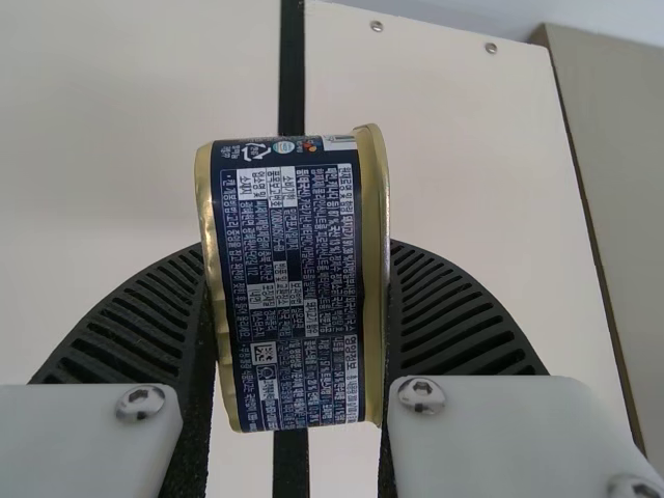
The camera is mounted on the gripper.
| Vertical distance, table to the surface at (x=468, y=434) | 27.4cm |
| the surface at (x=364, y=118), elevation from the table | 0.0cm |
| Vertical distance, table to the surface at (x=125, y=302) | 22.6cm |
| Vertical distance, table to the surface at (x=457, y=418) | 27.2cm |
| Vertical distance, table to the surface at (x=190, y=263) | 21.5cm |
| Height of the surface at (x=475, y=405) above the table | 27.1cm |
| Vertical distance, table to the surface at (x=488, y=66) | 0.0cm |
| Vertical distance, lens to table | 32.7cm |
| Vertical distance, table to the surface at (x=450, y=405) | 27.0cm |
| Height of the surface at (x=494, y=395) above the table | 27.1cm |
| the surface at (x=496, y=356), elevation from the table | 25.9cm |
